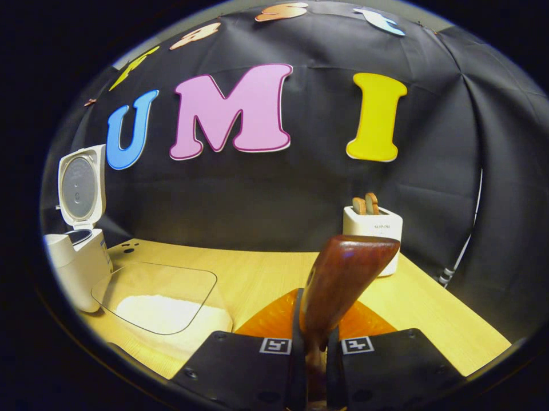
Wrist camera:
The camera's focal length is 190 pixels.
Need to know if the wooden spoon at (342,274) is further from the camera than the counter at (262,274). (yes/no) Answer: no
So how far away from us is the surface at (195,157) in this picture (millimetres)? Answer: 488 millimetres or so.
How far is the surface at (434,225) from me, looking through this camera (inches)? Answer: Roughly 16.3 inches.
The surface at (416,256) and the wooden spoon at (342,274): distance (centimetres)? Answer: Close to 62.2 centimetres.
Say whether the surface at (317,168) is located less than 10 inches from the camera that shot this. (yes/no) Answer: no
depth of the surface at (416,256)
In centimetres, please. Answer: It's about 46.4 centimetres away.
